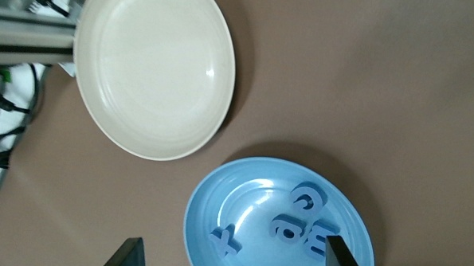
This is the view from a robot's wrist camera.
- Distance of the blue plate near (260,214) from the lens? Reply in plain English.
- Roughly 328 millimeters from the viewpoint.
- How far laterally do the gripper fingers have to travel to be aligned with the blue plate? Reply in plain English.
- That's 17 millimeters to the right.
